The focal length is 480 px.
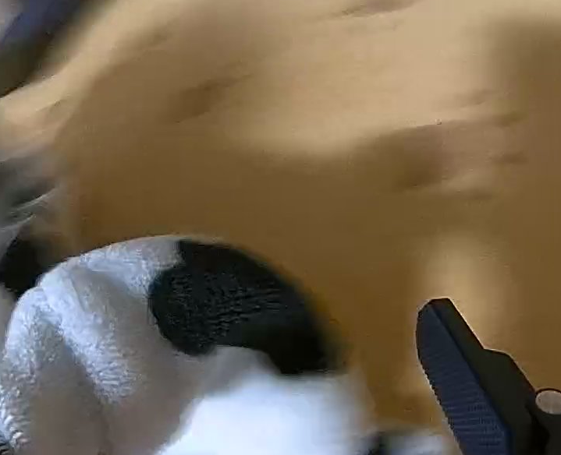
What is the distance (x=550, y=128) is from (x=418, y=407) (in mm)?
151

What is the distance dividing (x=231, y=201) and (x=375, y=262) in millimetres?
105

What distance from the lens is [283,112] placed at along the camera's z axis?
0.316 m

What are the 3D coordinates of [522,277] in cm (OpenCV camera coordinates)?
(10.5, 2.4, 19.0)

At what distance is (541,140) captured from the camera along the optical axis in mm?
215

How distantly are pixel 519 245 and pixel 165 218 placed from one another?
21.6 cm

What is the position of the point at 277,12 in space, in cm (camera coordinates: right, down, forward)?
(-0.2, -18.7, 39.0)

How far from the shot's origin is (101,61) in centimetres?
51.6

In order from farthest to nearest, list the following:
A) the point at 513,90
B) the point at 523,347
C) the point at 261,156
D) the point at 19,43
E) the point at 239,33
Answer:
the point at 19,43, the point at 239,33, the point at 261,156, the point at 513,90, the point at 523,347

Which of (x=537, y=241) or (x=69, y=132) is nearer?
(x=537, y=241)

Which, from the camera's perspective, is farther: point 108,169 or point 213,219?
point 108,169

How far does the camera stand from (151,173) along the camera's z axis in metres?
0.348

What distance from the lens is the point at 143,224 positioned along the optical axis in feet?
1.048

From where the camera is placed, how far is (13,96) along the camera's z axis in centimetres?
62.1

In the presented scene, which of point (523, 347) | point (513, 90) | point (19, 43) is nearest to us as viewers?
point (523, 347)

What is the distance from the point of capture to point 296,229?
260 mm

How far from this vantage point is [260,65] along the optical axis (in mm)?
358

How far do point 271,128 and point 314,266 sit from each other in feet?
0.369

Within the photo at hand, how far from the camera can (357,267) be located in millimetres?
231

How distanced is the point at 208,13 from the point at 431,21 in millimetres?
248

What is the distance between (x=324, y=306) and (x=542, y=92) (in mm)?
163

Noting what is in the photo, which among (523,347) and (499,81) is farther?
(499,81)

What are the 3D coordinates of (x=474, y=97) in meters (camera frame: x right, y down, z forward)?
(0.110, -0.070, 0.248)
